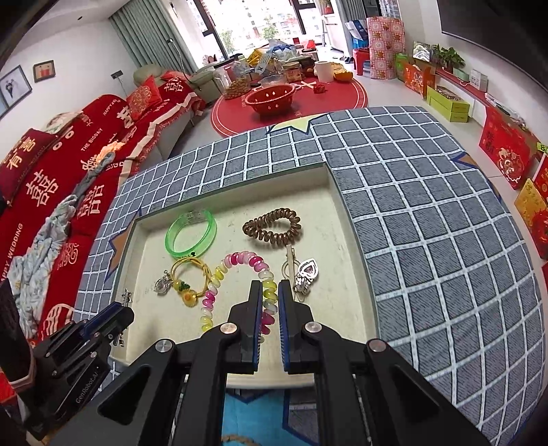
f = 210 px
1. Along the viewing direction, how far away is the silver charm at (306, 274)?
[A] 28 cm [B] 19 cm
[B] 19 cm
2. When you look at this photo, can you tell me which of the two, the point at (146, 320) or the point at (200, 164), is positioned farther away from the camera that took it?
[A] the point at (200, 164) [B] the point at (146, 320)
[A] the point at (200, 164)
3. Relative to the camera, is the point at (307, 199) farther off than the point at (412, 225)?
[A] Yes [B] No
[A] Yes
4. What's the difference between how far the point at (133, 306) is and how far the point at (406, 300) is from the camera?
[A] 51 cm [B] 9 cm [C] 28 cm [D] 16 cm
[B] 9 cm
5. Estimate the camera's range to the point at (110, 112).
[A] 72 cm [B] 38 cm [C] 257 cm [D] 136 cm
[D] 136 cm
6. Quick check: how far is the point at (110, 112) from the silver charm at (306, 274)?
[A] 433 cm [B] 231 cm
[B] 231 cm
